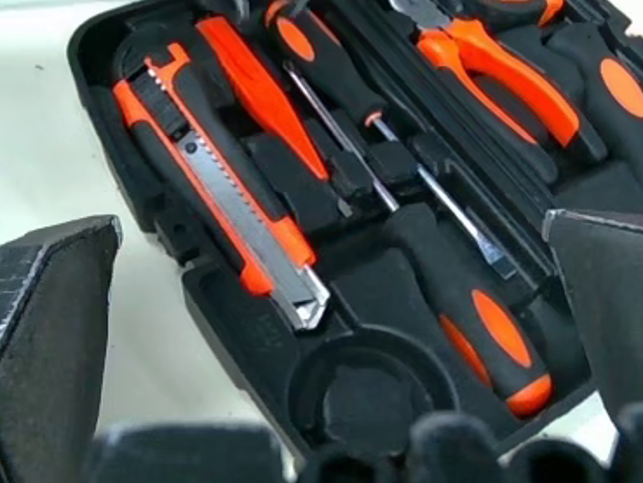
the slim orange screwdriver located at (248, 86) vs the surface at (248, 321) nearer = surface at (248, 321)
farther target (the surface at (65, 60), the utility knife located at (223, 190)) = surface at (65, 60)
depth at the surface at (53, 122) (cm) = 31.5
